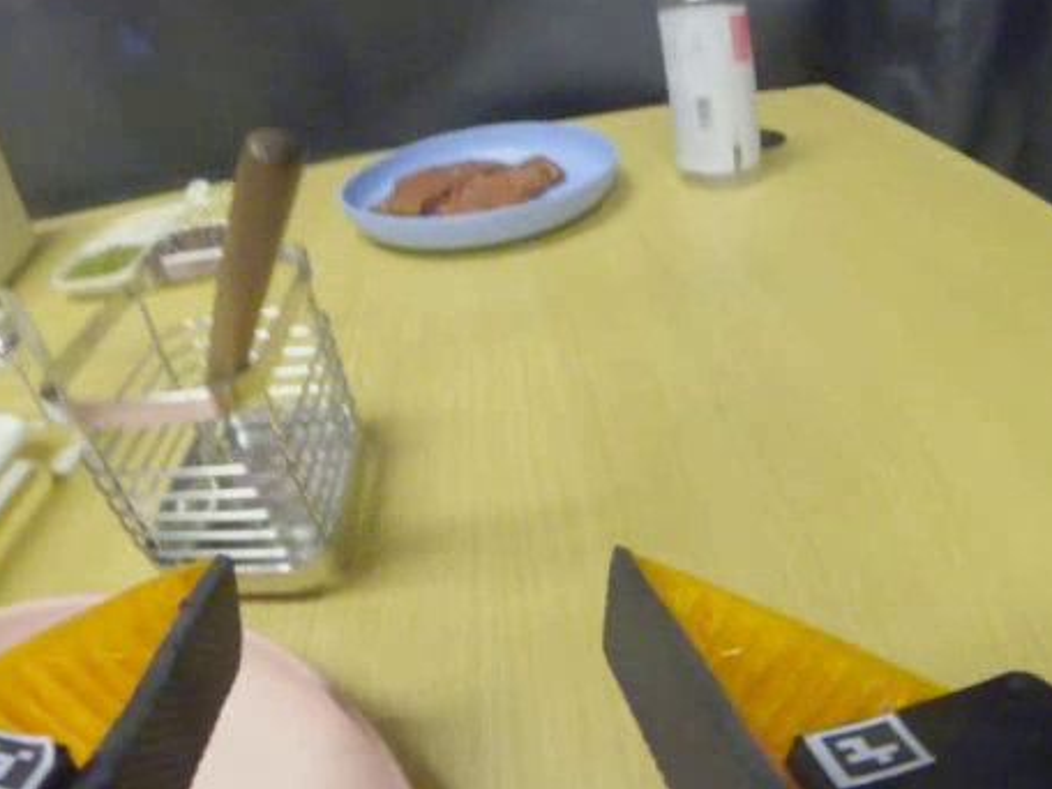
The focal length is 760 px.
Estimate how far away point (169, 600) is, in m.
0.120
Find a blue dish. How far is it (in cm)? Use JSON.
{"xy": [575, 148], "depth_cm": 53.2}
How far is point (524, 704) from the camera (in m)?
0.170
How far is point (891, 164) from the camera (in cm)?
46.6
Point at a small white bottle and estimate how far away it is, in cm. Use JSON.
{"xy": [700, 10], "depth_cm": 41.4}
